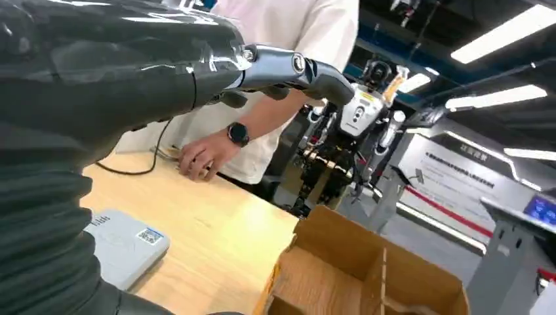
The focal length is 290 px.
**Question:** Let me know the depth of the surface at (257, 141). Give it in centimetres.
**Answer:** Roughly 79.0 centimetres from the viewpoint.

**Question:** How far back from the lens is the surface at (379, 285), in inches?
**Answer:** Around 11.1 inches.

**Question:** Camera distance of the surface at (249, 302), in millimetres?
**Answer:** Looks like 332 millimetres.

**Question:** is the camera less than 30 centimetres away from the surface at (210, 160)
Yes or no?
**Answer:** No.

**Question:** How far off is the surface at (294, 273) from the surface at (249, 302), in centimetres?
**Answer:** That's roughly 6.9 centimetres.

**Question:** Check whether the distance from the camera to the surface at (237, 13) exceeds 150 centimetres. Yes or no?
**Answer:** No.

